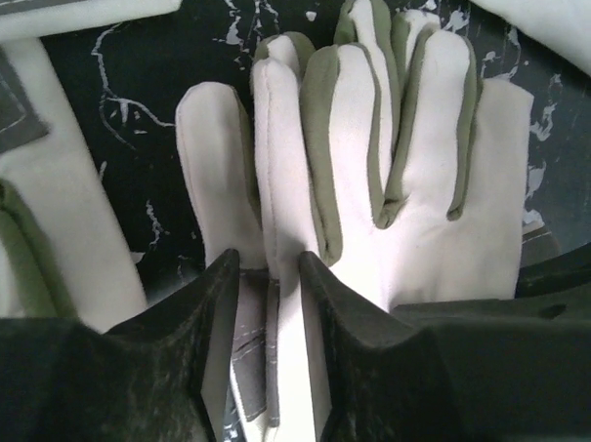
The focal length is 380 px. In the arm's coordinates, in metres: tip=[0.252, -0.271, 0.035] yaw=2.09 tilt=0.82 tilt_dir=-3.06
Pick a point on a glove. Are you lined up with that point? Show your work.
Glove: pixel (546, 5)
Spot straight below the gripper: (269, 259)
Error right in the picture: about 0.164 m
Error up in the picture: about 0.119 m
Picture right, in the arm's axes = (cos(yaw), sin(yaw)) = (cos(2.09), sin(2.09)) = (-0.496, 0.868)
Picture up, in the arm's axes = (-sin(yaw), cos(yaw)) = (-0.868, -0.496)
Move = error right * picture right + error up * picture up = 0.164 * (-0.496, 0.868) + 0.119 * (-0.868, -0.496) = (-0.185, 0.083) m
Target = tip + move = (0.252, -0.271) + (-0.185, 0.083) = (0.067, -0.188) m
Distance to move = sqrt((-0.185)^2 + 0.083^2) = 0.203 m
Lined up (within 0.02 m)? 0.203 >= 0.02, so no
